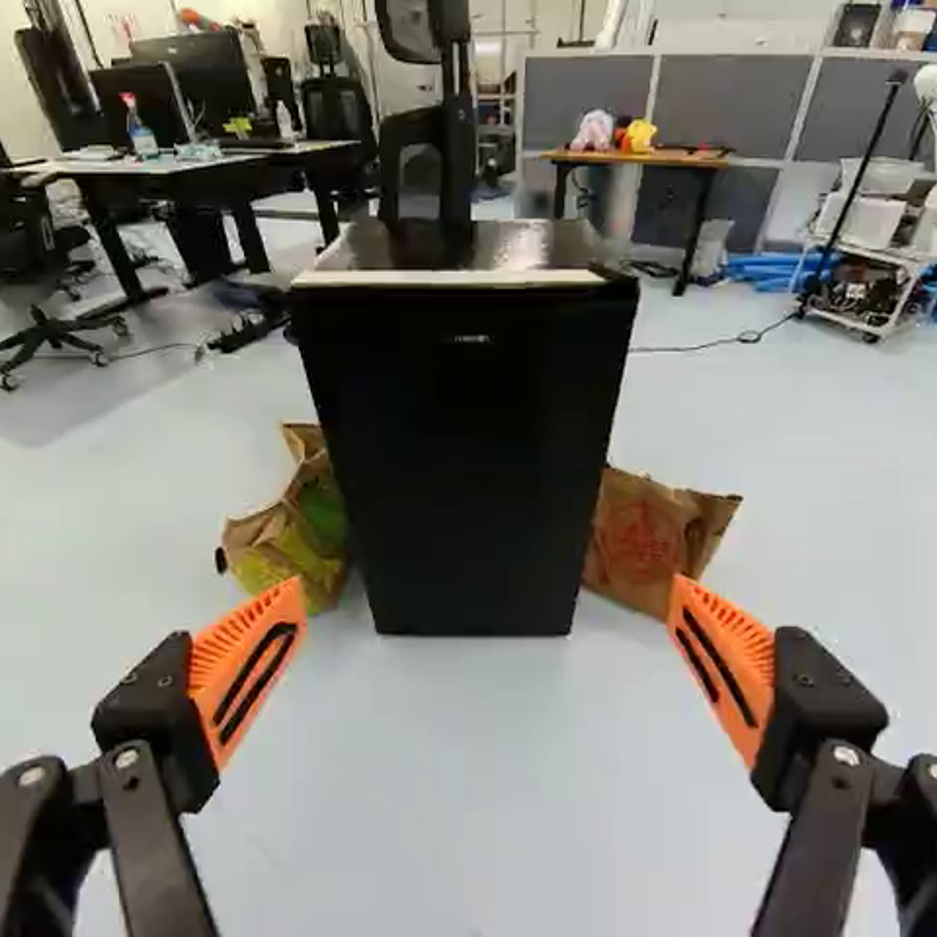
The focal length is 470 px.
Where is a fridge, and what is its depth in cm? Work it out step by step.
Pixel: (463, 430)
Edges: (323, 427), (610, 427)
Size in pixels = 610 − 323 = 287 px
Actual size ≈ 44.3 cm
Depth = focal length × actual size / size in pixels = 470 × 44.3 / 287 = 72.5 cm
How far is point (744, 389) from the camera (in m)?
1.961
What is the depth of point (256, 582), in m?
1.050
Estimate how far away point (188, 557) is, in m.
1.287
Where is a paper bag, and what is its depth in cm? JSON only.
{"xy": [301, 522], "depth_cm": 111.2}
